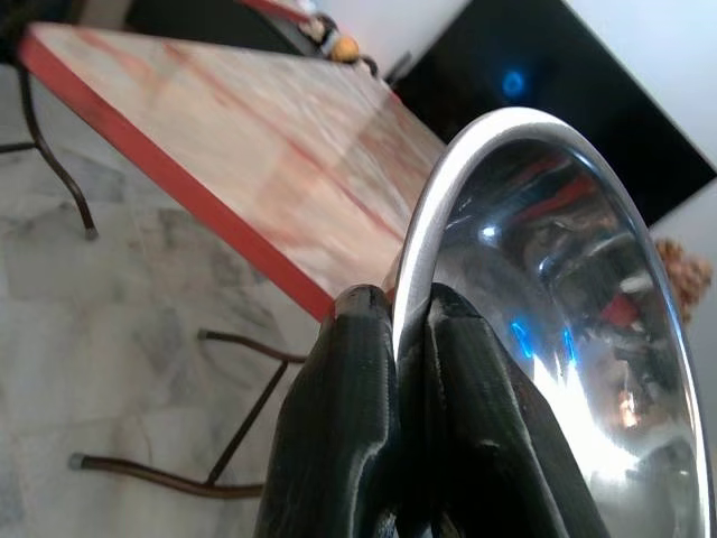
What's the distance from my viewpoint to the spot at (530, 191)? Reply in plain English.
Somewhere near 154 mm.

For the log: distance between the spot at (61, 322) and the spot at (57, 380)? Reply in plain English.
I get 141 mm.

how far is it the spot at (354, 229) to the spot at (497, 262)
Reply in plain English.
Close to 195 mm.

